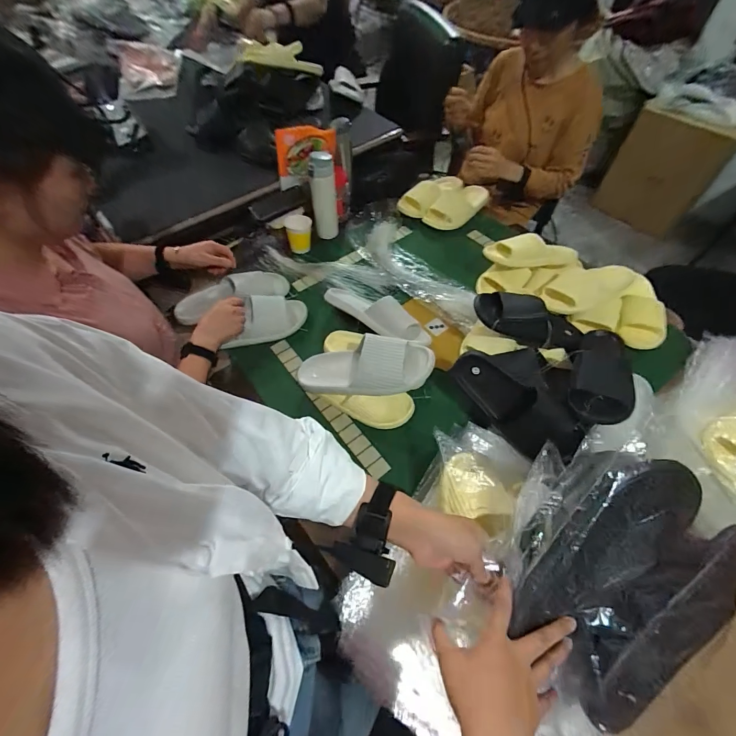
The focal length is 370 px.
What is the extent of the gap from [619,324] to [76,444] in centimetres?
94.9

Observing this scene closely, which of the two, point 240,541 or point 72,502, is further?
point 240,541

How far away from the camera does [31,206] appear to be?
46.6 centimetres

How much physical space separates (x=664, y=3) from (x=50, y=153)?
89.04 inches

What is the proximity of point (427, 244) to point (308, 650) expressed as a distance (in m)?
0.949

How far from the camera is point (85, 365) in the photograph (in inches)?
8.68

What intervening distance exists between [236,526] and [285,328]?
2.006 feet

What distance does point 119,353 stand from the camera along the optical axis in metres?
0.244

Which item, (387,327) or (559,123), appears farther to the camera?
(559,123)

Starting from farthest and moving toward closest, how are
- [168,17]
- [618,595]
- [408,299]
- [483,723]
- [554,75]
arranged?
1. [168,17]
2. [554,75]
3. [408,299]
4. [618,595]
5. [483,723]

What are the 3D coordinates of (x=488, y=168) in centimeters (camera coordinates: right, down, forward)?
(35.0, -57.8, 106.8)

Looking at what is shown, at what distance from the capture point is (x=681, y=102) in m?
1.557

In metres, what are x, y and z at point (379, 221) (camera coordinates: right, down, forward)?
(0.030, -0.387, 0.974)

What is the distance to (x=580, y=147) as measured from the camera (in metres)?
1.023

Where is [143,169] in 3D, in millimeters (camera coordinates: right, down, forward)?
(-654, -579, 1074)

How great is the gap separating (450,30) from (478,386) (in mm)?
1185

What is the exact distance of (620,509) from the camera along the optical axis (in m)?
0.379

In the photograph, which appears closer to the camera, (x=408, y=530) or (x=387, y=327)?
(x=408, y=530)

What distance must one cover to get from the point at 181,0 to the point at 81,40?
0.501m

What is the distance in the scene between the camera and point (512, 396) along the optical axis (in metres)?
0.656

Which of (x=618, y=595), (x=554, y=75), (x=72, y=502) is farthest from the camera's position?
(x=554, y=75)

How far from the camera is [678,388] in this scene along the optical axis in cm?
76.6

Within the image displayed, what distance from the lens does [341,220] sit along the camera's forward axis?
3.376 feet
